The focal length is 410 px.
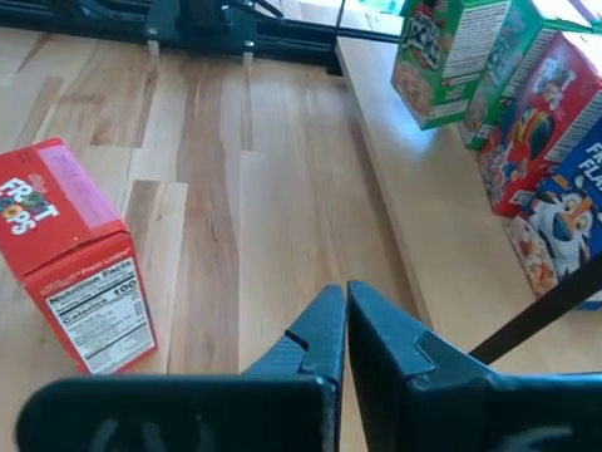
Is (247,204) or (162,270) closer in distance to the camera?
(162,270)

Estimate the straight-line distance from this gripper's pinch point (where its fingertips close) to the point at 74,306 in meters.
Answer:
0.127

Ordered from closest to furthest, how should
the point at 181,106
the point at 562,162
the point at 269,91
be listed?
the point at 562,162
the point at 181,106
the point at 269,91

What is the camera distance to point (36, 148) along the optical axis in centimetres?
18.5

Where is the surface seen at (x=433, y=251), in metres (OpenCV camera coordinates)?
(0.095, 0.018, 0.290)

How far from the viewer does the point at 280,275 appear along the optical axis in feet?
1.009

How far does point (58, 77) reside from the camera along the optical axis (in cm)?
40.8

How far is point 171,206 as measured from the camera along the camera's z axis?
1.085 ft

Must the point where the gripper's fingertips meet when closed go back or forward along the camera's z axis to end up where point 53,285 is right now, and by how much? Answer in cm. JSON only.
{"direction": "forward", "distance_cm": 4.8}

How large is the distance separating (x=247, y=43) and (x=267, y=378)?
492 mm

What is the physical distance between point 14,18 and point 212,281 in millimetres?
394

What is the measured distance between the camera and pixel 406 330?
7.4cm

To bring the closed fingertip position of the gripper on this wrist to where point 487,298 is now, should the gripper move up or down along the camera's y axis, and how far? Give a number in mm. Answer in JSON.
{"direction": "down", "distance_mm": 30}

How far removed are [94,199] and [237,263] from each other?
0.146m

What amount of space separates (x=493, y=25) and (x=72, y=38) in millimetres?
433

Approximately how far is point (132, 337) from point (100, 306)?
45mm

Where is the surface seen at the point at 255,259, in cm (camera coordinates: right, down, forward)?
(-3.5, 2.5, 31.3)

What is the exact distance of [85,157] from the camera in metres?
0.347

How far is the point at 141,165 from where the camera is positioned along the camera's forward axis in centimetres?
35.4

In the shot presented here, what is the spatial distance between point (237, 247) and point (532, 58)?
26.6 cm

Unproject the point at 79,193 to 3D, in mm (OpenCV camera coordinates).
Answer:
(-94, -14, 173)

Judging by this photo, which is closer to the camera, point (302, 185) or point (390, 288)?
point (390, 288)

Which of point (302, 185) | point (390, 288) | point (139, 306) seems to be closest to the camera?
point (139, 306)

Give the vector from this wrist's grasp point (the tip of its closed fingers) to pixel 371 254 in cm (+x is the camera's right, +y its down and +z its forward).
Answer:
(4.6, 0.5, 22.7)

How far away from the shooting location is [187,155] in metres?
0.371

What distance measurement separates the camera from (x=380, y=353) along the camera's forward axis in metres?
0.070

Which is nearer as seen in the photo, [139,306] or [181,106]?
[139,306]
